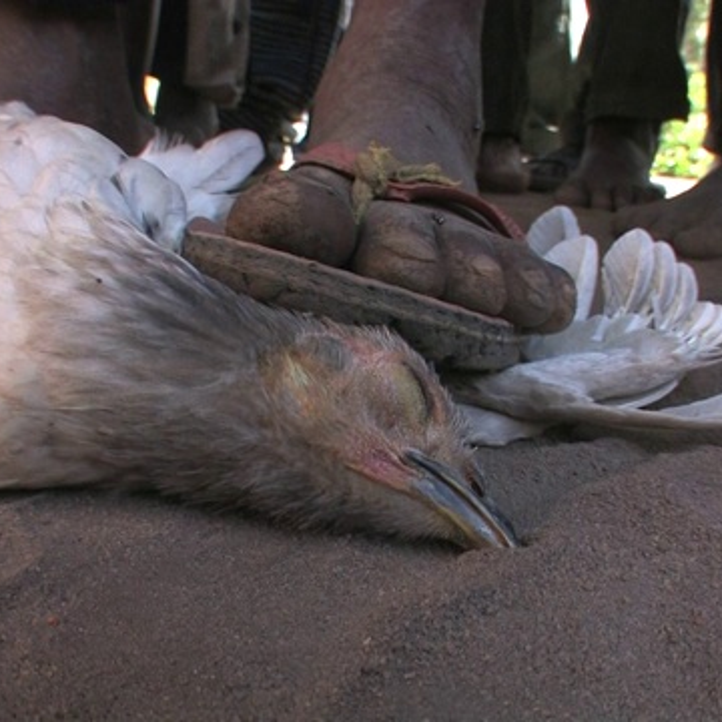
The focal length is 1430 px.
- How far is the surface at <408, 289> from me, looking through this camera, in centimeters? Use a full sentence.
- The surface at <408, 289> is at a depth of 41.7 cm.
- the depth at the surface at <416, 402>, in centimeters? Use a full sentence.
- Relative to the camera, the surface at <416, 402> sits at a depth of 39.7 cm.
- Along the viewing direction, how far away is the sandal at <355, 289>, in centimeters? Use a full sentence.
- The sandal at <355, 289> has a depth from the camera of 40.8 cm.
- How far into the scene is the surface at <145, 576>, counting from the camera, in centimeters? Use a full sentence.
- The surface at <145, 576> is at a depth of 36.1 cm.
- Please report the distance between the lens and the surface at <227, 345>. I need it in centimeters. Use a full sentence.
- The photo places the surface at <227, 345> at a depth of 38.5 cm.
